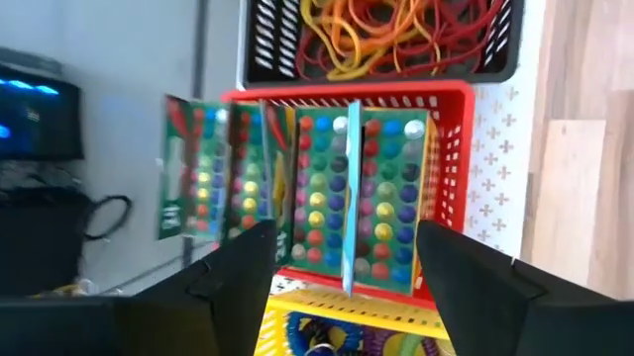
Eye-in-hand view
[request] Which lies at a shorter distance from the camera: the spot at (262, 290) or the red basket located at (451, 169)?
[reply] The closer one is the spot at (262, 290).
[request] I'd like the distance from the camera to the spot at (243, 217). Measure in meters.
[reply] The camera is 0.156 meters from the spot at (243, 217).
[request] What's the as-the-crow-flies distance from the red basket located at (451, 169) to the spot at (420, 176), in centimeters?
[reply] Best guess: 4.0 centimeters.
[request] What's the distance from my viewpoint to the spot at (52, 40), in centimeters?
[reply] Maybe 202.4 centimeters.
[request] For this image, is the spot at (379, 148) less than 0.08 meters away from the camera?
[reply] Nope.
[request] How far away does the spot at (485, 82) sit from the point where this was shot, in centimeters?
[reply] It's 15.1 centimeters away.
